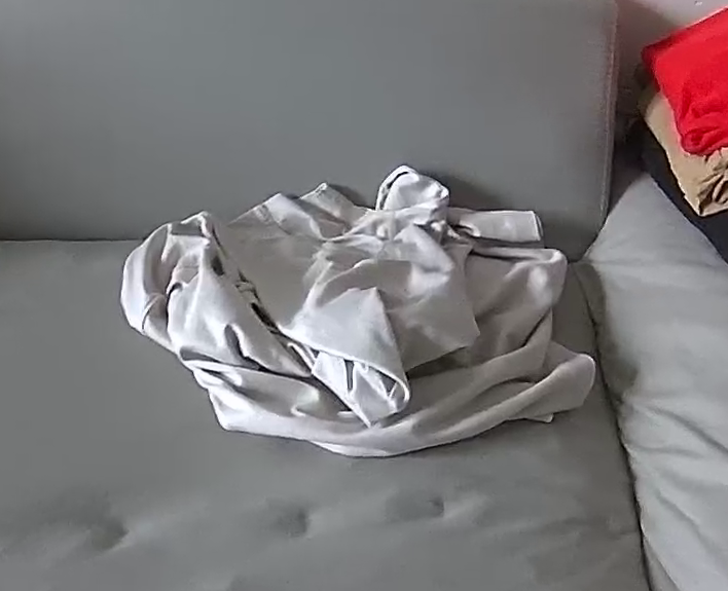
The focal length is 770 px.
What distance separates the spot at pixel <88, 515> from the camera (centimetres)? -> 40.9 cm
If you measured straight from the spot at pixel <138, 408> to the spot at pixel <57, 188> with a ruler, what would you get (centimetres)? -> 28.0 cm
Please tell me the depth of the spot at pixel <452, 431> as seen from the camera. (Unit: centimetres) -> 47.9 cm
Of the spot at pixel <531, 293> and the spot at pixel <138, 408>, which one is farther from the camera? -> The spot at pixel <531, 293>
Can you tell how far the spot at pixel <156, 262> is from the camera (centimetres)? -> 57.8 cm
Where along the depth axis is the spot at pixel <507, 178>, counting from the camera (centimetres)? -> 67.9 cm
